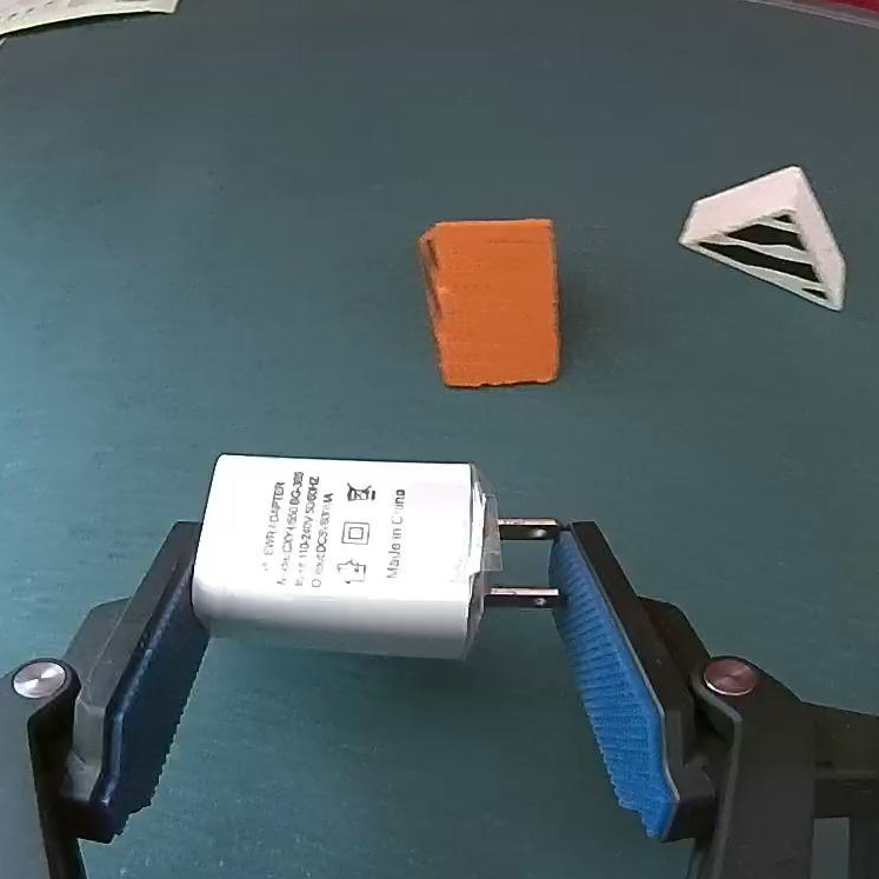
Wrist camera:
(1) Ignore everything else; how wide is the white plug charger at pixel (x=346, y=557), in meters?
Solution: roughly 0.029 m
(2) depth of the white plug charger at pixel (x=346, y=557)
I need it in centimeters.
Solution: Roughly 10.2 cm.
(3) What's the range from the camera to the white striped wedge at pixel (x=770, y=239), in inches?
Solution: About 7.8 in from the camera.
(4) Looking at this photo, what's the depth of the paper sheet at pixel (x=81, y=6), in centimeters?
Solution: 36.4 cm from the camera.
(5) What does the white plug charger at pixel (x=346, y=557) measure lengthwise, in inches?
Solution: I'd say 1.8 in.
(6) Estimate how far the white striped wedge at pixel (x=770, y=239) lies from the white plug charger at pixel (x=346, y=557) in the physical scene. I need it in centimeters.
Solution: My estimate is 16.8 cm.
